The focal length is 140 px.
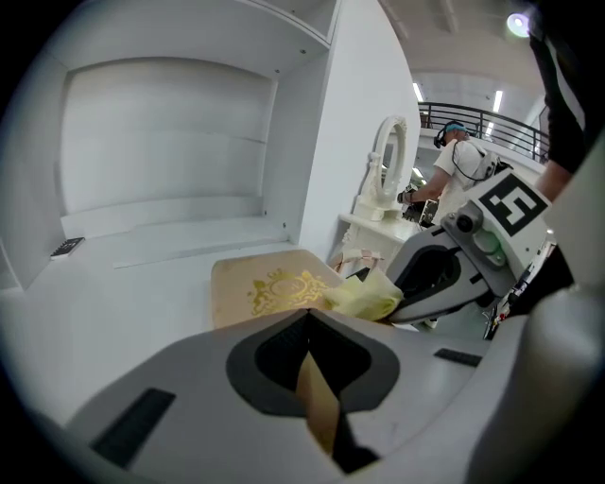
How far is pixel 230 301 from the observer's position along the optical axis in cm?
13.5

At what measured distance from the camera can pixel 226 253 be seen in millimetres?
271

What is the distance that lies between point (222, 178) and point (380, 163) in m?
0.93

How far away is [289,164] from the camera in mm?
349

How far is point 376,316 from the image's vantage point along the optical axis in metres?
0.11

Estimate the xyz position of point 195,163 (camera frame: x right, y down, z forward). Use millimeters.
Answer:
(-325, -233, 330)

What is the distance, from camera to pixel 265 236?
0.35m

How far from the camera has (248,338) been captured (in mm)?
62

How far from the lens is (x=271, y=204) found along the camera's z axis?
44.5 cm

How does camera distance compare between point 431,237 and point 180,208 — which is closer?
point 431,237

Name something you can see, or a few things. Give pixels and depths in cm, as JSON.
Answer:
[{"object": "cloth", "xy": [365, 299], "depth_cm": 11.4}, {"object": "tan cover", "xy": [269, 287], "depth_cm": 15.5}]

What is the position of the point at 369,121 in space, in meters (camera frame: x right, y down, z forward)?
(0.393, -0.737, 0.677)

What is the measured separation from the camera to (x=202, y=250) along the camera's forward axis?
0.25 metres

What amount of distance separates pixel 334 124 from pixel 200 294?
79.2 centimetres

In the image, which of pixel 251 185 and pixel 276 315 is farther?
pixel 251 185

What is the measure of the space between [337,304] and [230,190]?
471 mm

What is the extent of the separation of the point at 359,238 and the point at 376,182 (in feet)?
1.44
